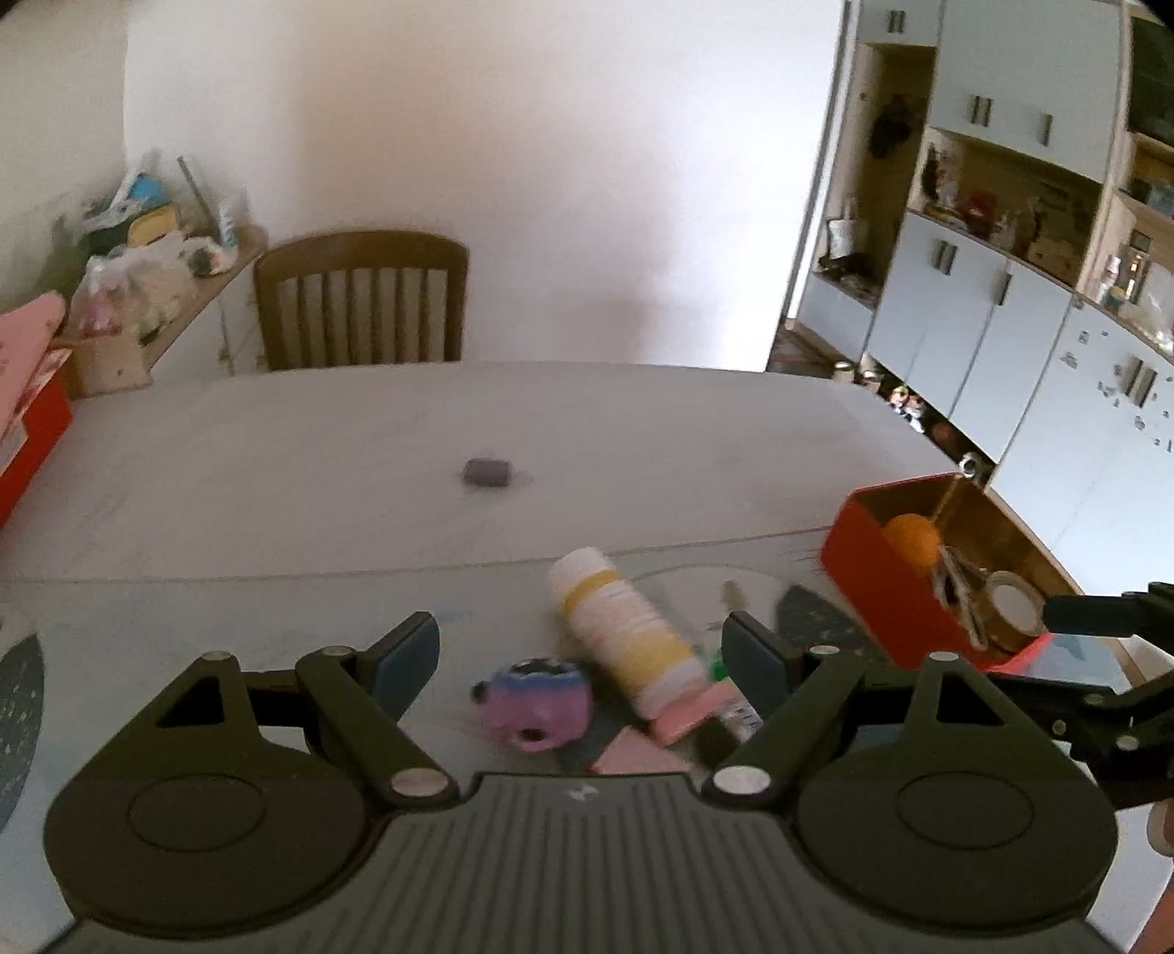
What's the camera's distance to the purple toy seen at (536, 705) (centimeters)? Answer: 24.6 centimeters
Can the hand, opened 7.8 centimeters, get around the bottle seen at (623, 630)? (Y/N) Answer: Y
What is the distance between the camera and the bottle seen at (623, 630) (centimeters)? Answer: 29.2 centimeters
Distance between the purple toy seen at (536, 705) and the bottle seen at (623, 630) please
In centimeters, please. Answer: 6.8 centimeters
